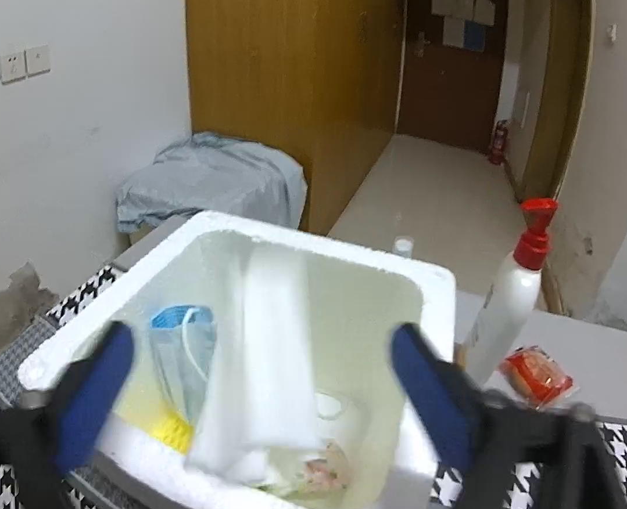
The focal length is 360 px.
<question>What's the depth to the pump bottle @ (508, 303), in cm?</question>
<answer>Approximately 24.5cm.</answer>
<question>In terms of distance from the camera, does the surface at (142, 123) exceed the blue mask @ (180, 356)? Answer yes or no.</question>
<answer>Yes.</answer>
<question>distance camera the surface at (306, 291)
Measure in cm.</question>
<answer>The depth is 23.5cm.</answer>
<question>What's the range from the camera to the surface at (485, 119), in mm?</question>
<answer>Approximately 3172mm.</answer>
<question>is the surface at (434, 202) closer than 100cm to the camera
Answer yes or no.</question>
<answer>No.</answer>
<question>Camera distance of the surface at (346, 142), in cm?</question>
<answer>I'd estimate 180.4cm.</answer>
